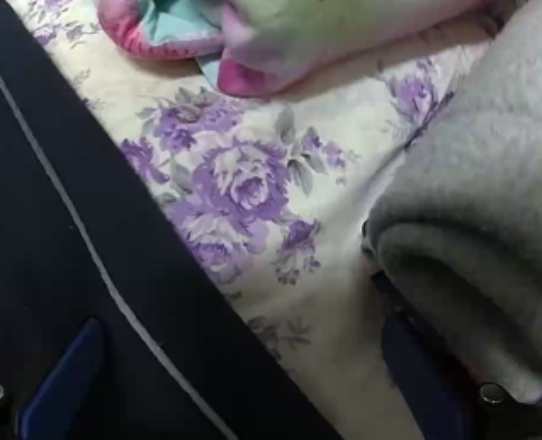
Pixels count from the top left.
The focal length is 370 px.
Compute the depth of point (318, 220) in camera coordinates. 164 mm
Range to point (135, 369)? 132 mm
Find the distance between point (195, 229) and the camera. 157 mm
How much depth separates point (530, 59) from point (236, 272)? 62 mm
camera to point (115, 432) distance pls 121 mm
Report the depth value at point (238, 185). 163 mm
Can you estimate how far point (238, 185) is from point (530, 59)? 132 mm
